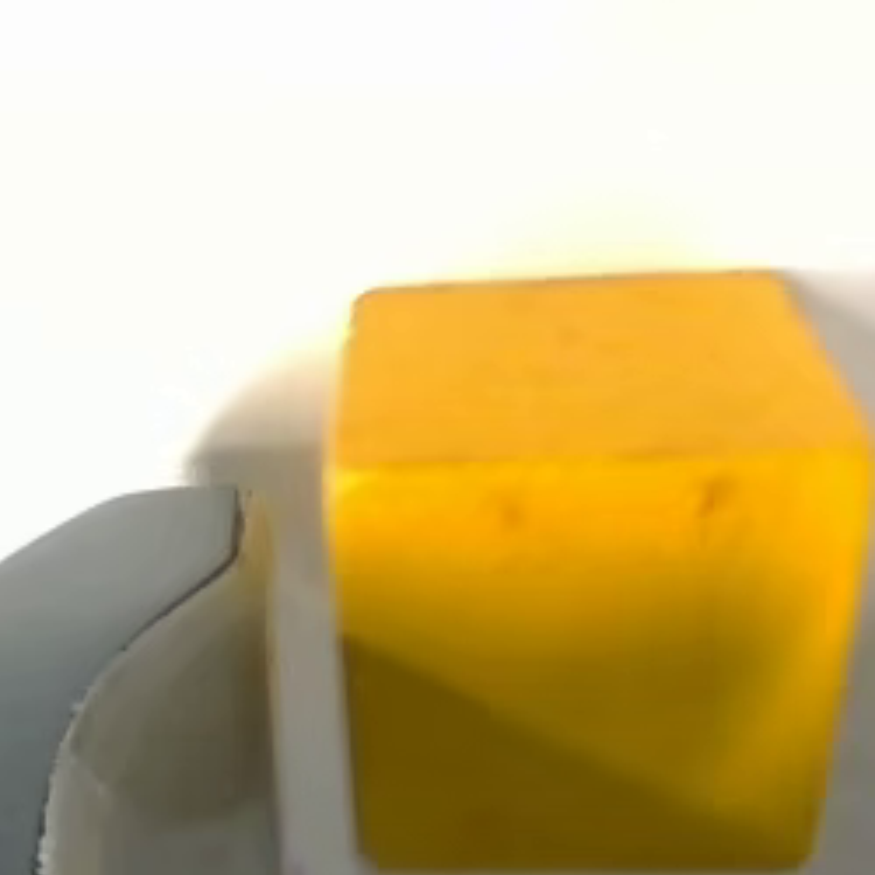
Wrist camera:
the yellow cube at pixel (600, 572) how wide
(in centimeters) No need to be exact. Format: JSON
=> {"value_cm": 4}
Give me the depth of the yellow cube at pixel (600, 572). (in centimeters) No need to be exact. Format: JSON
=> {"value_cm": 10}
